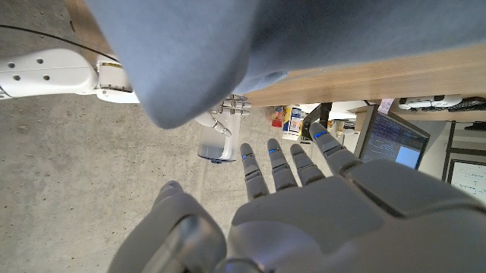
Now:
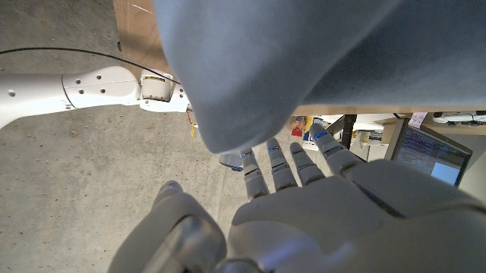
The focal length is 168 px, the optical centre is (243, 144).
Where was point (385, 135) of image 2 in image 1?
[357, 123]
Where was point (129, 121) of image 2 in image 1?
[93, 114]
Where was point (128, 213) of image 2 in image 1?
[99, 215]
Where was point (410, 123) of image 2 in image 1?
[379, 110]
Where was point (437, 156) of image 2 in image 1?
[401, 140]
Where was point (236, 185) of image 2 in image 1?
[217, 178]
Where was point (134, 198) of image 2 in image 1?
[105, 198]
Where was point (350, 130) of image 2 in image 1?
[326, 119]
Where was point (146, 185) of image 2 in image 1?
[118, 184]
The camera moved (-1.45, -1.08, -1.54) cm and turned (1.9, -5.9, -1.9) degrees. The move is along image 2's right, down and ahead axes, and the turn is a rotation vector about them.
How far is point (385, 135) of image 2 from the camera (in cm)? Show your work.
In image 1: (357, 123)
Lens distortion: small
With the camera's turn undone = (357, 123) rotated by (-1.9, 5.9, 1.9) degrees = (384, 132)
Shift in y = 132 - 135 = -3 px, too small to triangulate
Estimated depth ~ 96.6 cm
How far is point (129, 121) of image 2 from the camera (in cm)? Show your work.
In image 1: (93, 114)
Lens distortion: small
With the camera's turn undone = (93, 114) rotated by (-1.9, 5.9, 1.9) degrees = (123, 118)
Shift in x = 123 - 129 = -6 px, too small to triangulate
Estimated depth ~ 74.5 cm
